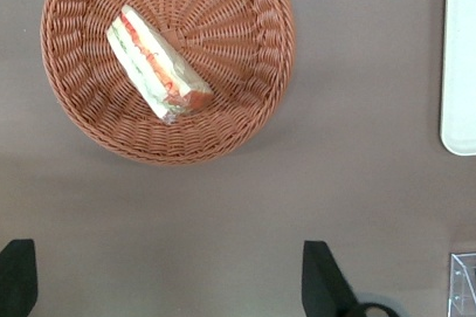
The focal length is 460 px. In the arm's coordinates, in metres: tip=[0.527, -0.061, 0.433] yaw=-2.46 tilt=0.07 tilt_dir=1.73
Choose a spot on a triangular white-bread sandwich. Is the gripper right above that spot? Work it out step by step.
Triangular white-bread sandwich: pixel (168, 83)
Going straight down, the gripper lands at: (206, 69)
Gap right in the picture: about -0.036 m
Gap up in the picture: about 0.002 m
Picture right, in the arm's axes = (cos(yaw), sin(yaw)) = (cos(-2.46), sin(-2.46)) = (-0.777, -0.630)
Picture up, in the arm's axes = (-sin(yaw), cos(yaw)) = (0.630, -0.777)
Move = gap right * picture right + gap up * picture up = -0.036 * (-0.777, -0.630) + 0.002 * (0.630, -0.777) = (0.029, 0.021) m
Goal = tip + move = (0.527, -0.061) + (0.029, 0.021) = (0.556, -0.040) m
Length of the move = sqrt(0.029^2 + 0.021^2) = 0.036 m
Lined up (within 0.02 m)? 0.036 >= 0.02, so no
